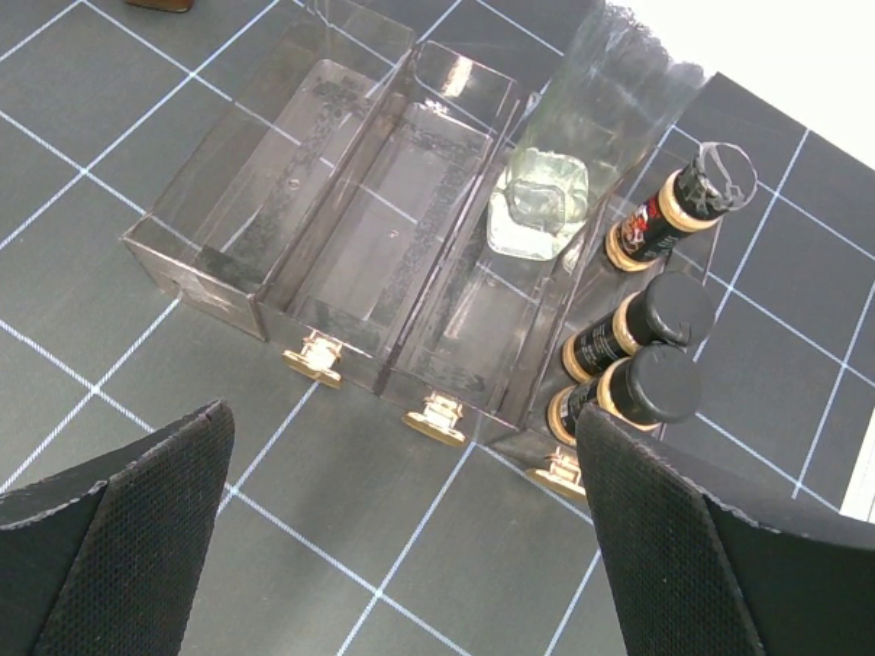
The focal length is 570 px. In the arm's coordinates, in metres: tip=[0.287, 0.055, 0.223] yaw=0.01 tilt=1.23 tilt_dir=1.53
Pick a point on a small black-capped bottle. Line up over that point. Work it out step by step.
Small black-capped bottle: at (674, 312)
Spot straight below the gripper: (353, 493)
Offset right in the picture ≈ 0.155 m
Offset up in the picture ≈ 0.084 m
Picture right, in the arm's axes = (cos(yaw), sin(yaw)) = (cos(0.01), sin(0.01)) = (1.000, 0.010)
Picture up, in the arm's axes = (-sin(yaw), cos(yaw)) = (-0.010, 1.000)
Move = offset right × picture right + offset up × picture up = 0.155 × (1.000, 0.010) + 0.084 × (-0.010, 1.000) = (0.154, 0.086) m
Target = tip + move = (0.287, 0.055) + (0.154, 0.086) = (0.441, 0.141) m
Distance to move = √(0.154² + 0.086²) = 0.176 m
Lined up already (within 0.02 m)? 0.176 ≥ 0.02, so no
